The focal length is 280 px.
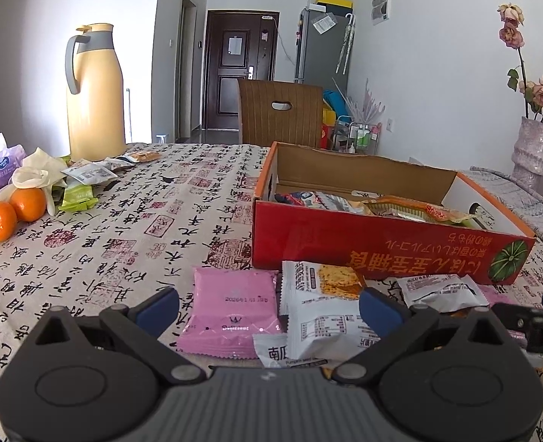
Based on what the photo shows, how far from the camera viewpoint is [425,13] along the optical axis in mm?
1138

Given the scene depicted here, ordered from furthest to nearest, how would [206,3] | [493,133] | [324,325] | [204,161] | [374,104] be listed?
1. [206,3]
2. [374,104]
3. [493,133]
4. [204,161]
5. [324,325]

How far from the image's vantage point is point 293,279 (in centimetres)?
22.3

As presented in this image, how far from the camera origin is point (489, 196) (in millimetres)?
318

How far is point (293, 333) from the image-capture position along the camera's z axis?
0.161 meters

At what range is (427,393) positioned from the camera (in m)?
0.046

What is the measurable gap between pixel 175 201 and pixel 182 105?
361.1 centimetres

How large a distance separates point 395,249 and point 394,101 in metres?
1.852

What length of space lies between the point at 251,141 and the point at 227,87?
363.4 cm

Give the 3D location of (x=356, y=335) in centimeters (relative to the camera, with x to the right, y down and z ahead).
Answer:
(5.0, 6.7, 15.1)

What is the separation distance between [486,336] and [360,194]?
0.390 meters

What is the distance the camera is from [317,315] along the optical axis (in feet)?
0.544

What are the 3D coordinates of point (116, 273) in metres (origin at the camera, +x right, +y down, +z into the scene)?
(-0.141, 0.047, 0.228)

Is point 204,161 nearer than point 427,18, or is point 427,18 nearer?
point 204,161

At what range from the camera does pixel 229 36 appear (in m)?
3.797

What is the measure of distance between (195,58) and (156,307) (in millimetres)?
4280

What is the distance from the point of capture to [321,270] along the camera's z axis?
226mm

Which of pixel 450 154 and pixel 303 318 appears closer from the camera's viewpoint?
pixel 303 318

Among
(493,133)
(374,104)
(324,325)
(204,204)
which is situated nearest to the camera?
(324,325)

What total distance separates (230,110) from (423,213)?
177.04 inches

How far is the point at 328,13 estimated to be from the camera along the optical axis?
233.4 centimetres

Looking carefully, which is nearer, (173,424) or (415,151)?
(173,424)

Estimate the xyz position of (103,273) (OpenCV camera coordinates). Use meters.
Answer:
(-0.155, 0.049, 0.226)
